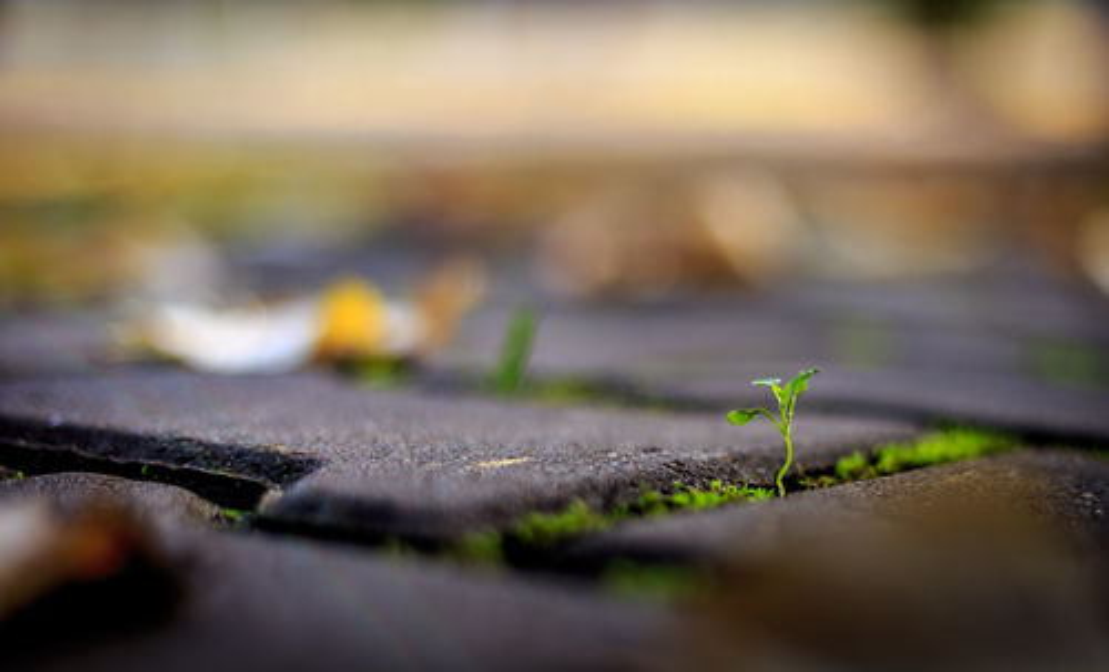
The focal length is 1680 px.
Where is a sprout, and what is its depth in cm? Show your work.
Pixel: (784, 413)
Opposite edges: (779, 380), (779, 495)
Apparent size = 495 - 380 = 115 px
Real size ~ 2.7 cm
Distance = focal length * real size / apparent size = 1680 * 2.7 / 115 = 39.4 cm
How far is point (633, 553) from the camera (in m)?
0.331
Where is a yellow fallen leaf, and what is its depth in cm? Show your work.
Pixel: (351, 320)
Opposite edges: (342, 358), (362, 280)
Apparent size = sqrt((362 - 342)**2 + (358 - 280)**2) = 81 px
Real size ~ 2.8 cm
Distance = focal length * real size / apparent size = 1680 * 2.8 / 81 = 58.1 cm
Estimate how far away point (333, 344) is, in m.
0.580
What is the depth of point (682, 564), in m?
0.326
